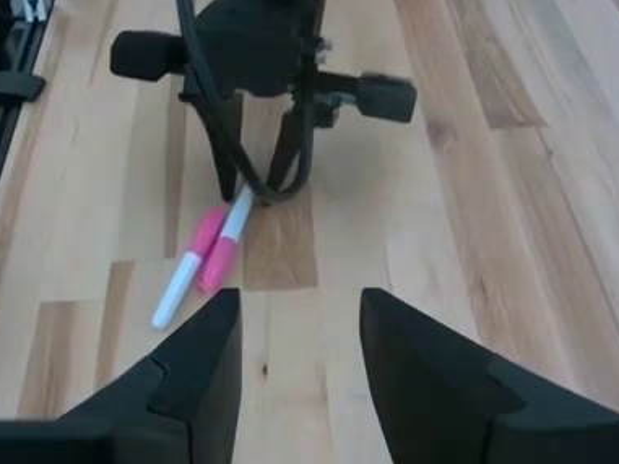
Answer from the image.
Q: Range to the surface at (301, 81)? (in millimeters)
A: ~307 millimeters
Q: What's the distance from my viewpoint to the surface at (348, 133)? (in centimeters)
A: ~39 centimeters
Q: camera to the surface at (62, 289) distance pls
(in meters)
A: ~0.32 meters
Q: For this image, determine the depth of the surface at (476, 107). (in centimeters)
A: ~40 centimeters
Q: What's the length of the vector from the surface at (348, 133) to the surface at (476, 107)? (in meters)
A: ~0.10 meters
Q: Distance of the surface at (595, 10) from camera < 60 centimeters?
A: Yes
